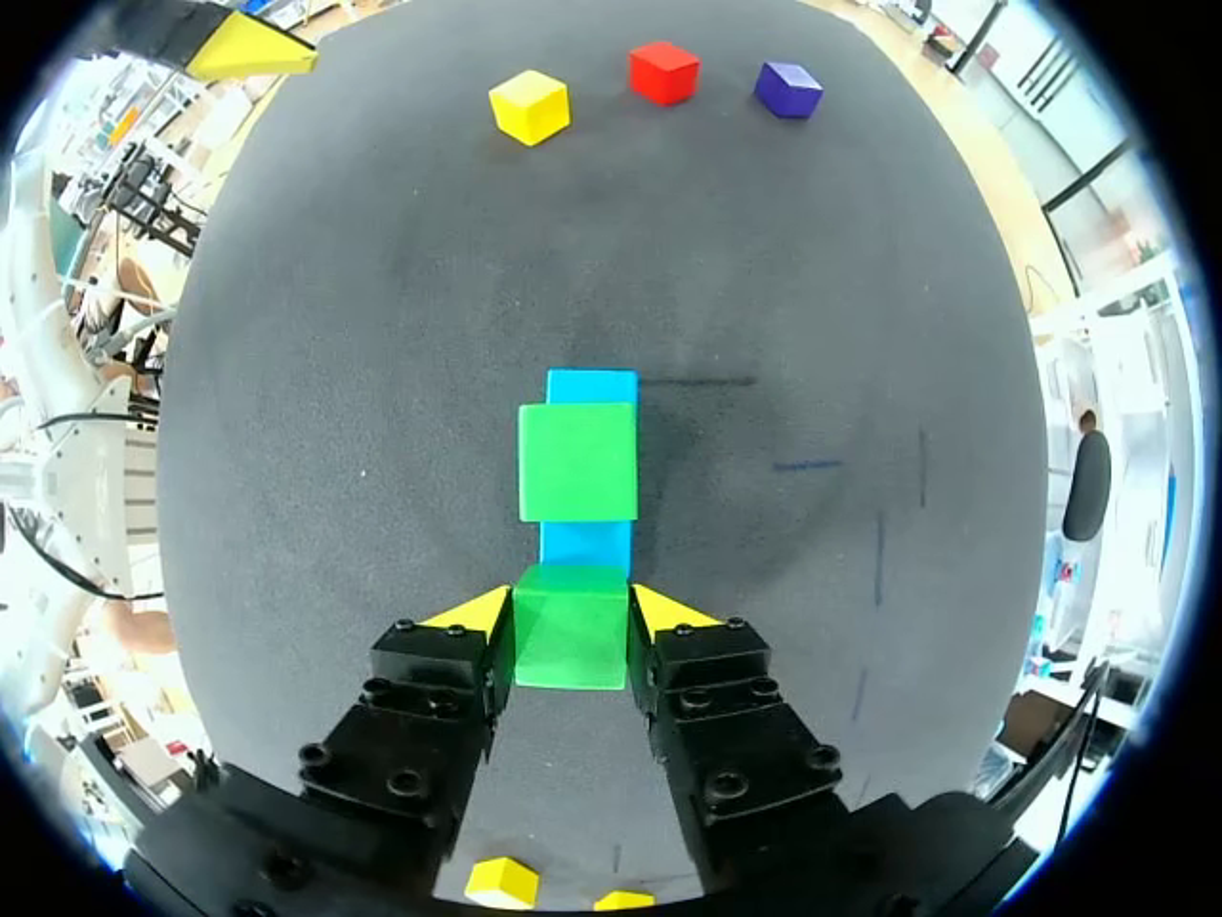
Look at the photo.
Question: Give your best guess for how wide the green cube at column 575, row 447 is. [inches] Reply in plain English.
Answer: The real-world width of the green cube at column 575, row 447 is close to 1.1 inches.

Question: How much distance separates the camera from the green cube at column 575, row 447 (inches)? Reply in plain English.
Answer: The camera sees the green cube at column 575, row 447 at a depth of 4.0 inches.

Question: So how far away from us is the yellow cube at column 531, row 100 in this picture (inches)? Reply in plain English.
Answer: In camera coordinates, the yellow cube at column 531, row 100 has a depth of 5.7 inches.

